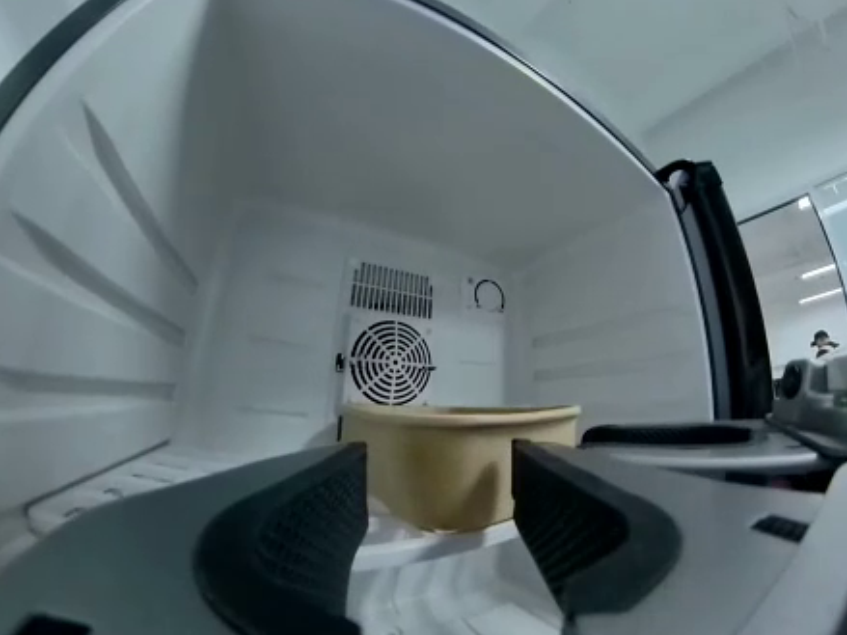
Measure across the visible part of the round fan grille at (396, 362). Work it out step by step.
True span ≈ 8.1 cm
Edges: (350, 362), (431, 362)
Span in pixels = 431 - 350 = 81 px
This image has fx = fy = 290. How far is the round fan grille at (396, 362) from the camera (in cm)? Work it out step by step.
Depth = focal length * true span / span in pixels = 290 * 8.1 / 81 = 29.0 cm
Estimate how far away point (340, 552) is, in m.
0.07
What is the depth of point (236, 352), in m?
0.21
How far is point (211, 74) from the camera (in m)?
0.11
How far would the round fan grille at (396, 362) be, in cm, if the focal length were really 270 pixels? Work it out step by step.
Depth = focal length * true span / span in pixels = 270 * 8.1 / 81 = 27.0 cm
